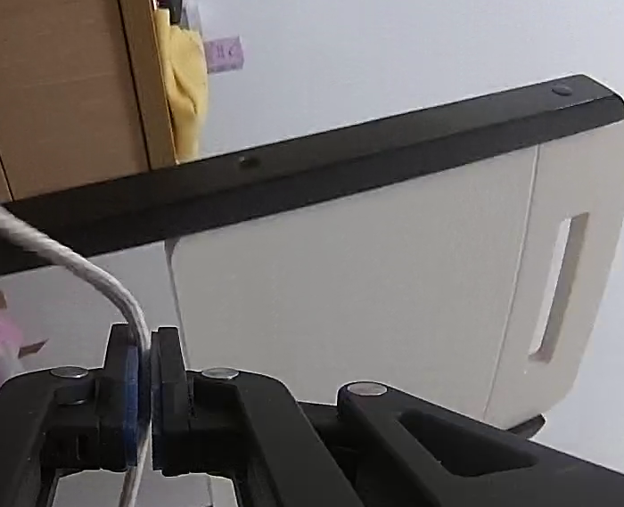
Ranking pixel column 262, row 110 and pixel column 332, row 154 by depth, the farther comes out as pixel column 262, row 110.
Pixel column 420, row 380 lies at roughly 48.5 centimeters from the camera.
Pixel column 393, row 347 lies at roughly 45.1 centimeters from the camera.
Along the camera's viewing axis, pixel column 428, row 492 is 7.5 centimeters out.
The camera depth at pixel column 619, row 348 is 110.2 centimeters.
Pixel column 514, row 374 sits 53.6 centimeters from the camera.
